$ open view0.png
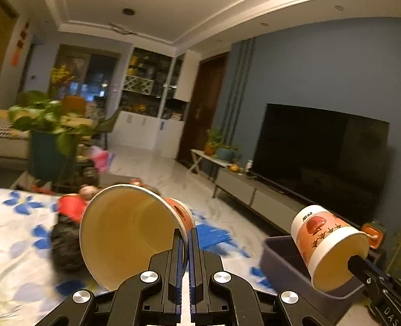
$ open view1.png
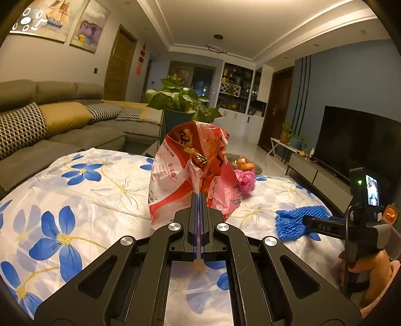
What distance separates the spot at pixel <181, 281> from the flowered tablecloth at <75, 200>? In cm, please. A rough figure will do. 19 cm
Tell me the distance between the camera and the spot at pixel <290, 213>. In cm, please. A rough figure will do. 23 cm
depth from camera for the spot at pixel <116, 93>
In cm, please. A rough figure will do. 254 cm
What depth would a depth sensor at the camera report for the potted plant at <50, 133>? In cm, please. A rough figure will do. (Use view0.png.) 49 cm
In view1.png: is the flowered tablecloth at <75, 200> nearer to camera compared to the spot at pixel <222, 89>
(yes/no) yes
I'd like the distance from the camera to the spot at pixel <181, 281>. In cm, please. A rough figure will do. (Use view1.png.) 13 cm
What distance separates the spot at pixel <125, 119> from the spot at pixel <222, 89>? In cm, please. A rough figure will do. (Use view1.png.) 359 cm
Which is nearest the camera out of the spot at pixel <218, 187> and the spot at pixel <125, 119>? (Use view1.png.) the spot at pixel <218, 187>
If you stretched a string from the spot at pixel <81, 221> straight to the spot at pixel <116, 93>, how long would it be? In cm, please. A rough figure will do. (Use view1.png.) 317 cm
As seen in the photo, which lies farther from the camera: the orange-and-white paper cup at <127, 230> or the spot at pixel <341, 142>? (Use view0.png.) the spot at pixel <341, 142>
